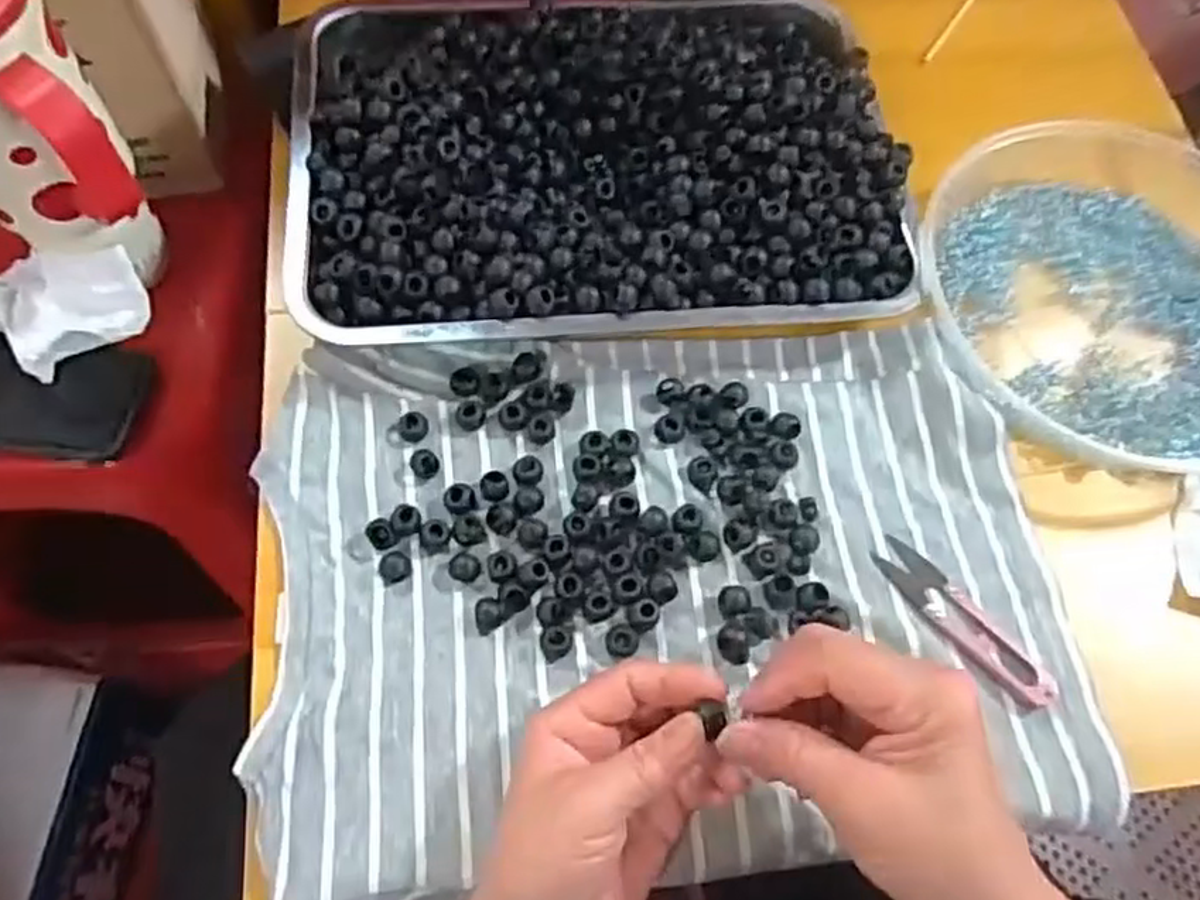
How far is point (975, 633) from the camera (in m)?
0.447
